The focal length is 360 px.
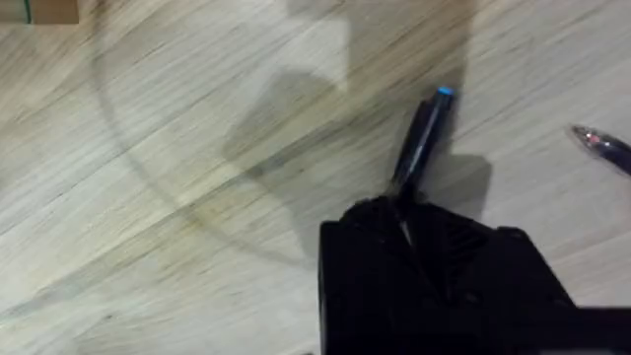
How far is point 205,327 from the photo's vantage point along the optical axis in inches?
10.33

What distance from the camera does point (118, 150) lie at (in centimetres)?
20.8

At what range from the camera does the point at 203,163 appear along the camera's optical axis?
0.208 m

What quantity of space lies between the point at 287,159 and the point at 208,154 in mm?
45

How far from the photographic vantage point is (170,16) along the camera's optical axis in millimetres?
176

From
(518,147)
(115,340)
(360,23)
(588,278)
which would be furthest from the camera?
(115,340)

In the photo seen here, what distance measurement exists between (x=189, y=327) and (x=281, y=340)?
0.068 metres

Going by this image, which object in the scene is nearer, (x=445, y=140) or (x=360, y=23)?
(x=360, y=23)

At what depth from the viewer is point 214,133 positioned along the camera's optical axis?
0.657 ft

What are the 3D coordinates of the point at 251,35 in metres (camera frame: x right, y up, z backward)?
(-0.030, 0.072, -0.178)

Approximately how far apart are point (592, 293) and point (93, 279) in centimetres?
33.2

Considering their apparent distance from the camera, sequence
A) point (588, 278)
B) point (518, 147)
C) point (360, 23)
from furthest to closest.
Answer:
point (588, 278) > point (518, 147) > point (360, 23)

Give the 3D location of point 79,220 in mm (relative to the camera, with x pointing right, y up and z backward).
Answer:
(-150, -25, -230)

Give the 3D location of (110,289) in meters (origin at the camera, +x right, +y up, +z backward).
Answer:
(-0.142, -0.076, -0.253)

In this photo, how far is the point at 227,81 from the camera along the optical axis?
0.616 feet

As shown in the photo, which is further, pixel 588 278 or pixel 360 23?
pixel 588 278

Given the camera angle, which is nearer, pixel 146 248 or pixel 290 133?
pixel 290 133

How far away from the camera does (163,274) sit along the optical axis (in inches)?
9.61

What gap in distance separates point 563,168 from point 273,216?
165mm

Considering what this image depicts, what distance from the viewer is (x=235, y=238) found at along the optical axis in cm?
22.8

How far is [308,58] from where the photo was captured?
0.592 feet

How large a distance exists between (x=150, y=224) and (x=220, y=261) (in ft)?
0.164

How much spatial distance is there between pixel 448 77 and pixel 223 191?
0.456 feet
